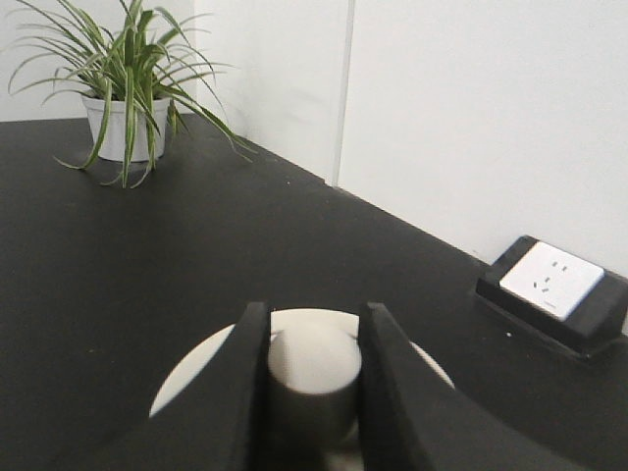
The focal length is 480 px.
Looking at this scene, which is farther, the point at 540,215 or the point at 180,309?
the point at 540,215

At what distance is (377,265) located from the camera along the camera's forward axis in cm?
73.5

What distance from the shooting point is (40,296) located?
0.577m

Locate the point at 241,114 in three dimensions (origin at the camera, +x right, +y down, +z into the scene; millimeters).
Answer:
(-194, -283, 1306)

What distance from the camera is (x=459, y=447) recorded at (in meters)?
0.067

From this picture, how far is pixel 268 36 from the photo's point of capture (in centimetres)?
112.2

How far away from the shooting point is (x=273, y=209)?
872mm

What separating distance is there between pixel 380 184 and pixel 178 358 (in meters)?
0.545

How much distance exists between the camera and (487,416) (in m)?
0.077

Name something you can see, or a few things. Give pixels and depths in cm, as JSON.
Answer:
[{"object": "knob", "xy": [312, 367], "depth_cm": 10.5}, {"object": "potted spider plant", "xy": [127, 92], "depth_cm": 92.8}]

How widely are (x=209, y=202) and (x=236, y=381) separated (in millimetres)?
814

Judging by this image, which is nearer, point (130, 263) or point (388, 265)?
point (130, 263)

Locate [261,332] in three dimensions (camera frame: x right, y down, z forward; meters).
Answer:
(-0.011, 0.024, 0.104)

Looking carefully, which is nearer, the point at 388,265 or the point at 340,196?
the point at 388,265

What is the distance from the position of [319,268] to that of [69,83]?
39.76 inches

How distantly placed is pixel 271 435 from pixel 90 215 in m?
0.775

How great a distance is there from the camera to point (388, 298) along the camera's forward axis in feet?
2.149

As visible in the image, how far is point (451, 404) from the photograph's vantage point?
0.079m
